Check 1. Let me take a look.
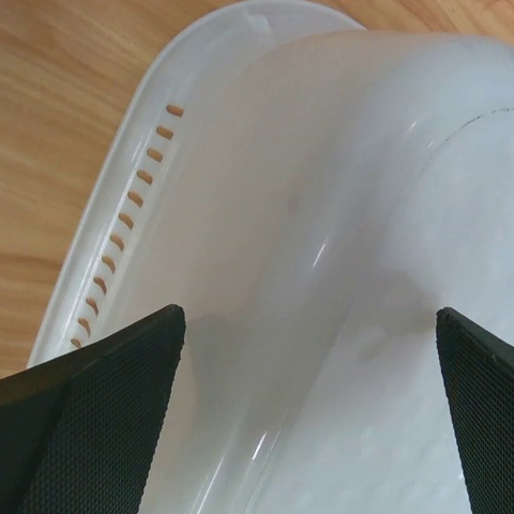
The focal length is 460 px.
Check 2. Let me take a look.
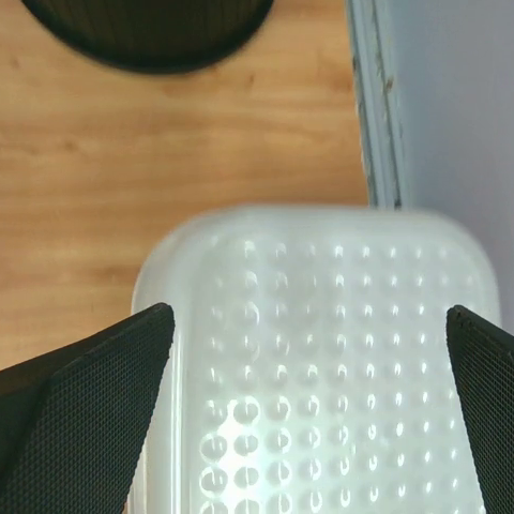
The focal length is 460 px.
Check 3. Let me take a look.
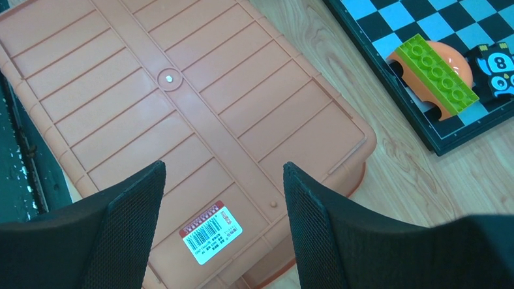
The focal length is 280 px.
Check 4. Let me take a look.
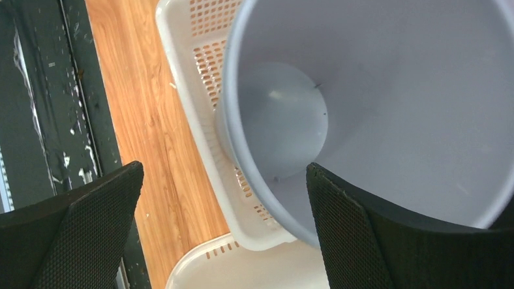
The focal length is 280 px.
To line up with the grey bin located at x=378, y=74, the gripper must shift right.
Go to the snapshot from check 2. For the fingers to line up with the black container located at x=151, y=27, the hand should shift 13.4 centimetres to the left.
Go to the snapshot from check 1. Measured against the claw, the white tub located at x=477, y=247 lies right.
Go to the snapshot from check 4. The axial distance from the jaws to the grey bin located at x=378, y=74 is 19.8 centimetres.
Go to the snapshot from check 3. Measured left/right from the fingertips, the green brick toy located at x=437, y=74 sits 23.4 centimetres to the right.
